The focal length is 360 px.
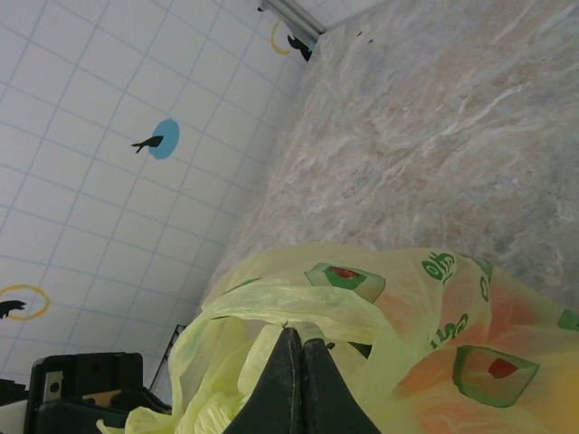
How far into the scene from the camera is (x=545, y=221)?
0.925 ft

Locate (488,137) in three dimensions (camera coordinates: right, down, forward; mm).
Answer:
(195, -80, 351)

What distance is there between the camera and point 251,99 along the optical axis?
78.4 centimetres

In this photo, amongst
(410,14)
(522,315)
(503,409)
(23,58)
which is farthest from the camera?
(23,58)

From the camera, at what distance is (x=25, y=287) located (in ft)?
2.079

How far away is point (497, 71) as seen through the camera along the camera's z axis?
37.1 centimetres

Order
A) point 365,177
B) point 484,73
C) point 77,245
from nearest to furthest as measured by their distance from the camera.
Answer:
point 484,73 → point 365,177 → point 77,245

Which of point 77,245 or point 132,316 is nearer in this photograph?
point 77,245

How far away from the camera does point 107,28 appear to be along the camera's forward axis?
625 mm

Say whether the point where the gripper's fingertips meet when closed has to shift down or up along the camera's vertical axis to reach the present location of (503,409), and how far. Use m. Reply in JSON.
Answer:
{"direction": "down", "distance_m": 0.082}

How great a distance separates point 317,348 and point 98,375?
0.812ft

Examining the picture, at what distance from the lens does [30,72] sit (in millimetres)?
583

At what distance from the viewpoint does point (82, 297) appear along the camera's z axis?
0.682 m

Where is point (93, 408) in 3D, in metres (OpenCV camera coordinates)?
(-0.124, 0.118, 0.217)

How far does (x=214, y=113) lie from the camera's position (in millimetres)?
747

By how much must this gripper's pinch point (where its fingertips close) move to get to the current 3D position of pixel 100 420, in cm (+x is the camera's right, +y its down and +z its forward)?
(-11.7, 8.7, 11.4)

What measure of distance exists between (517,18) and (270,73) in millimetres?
521

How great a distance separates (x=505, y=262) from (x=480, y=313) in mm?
78

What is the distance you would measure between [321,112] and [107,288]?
1.774 feet

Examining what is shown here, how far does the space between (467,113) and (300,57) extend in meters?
0.541

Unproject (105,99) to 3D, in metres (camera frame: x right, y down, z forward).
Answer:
(-0.344, -0.217, 0.643)

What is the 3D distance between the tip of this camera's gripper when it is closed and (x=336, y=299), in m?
0.046

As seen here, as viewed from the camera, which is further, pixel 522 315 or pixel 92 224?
pixel 92 224

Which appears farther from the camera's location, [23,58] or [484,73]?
[23,58]

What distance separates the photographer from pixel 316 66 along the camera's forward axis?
0.728 m

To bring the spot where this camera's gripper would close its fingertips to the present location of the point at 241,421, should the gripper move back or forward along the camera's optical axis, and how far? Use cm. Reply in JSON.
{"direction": "back", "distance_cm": 4.1}
